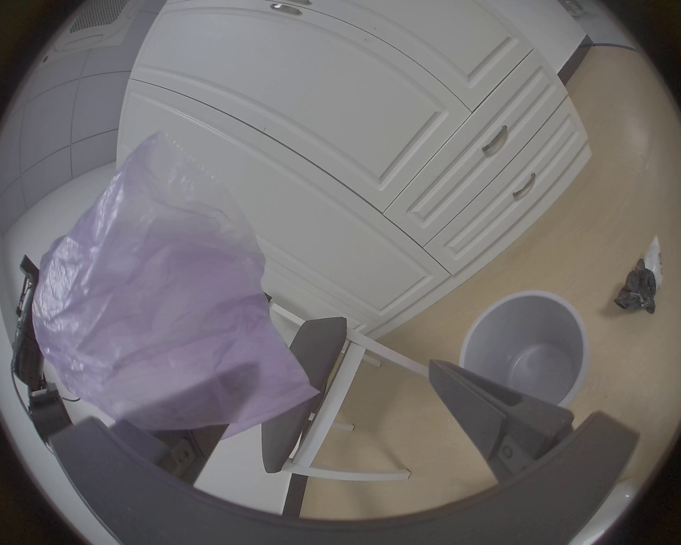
> Report the depth value at the spot at (369, 208).
54.5 cm
> Report the depth value at the spot at (402, 341).
78.9 cm
> Report the depth value at the spot at (280, 205).
57.6 cm
> Report the depth value at the spot at (447, 321).
63.5 cm
> Report the depth value at the spot at (484, 299).
53.8 cm
> Report the depth value at the spot at (392, 438).
50.5 cm
> In three-dimensional space, how far apart are the spot at (402, 341) and the spot at (280, 205)?
75.6 cm
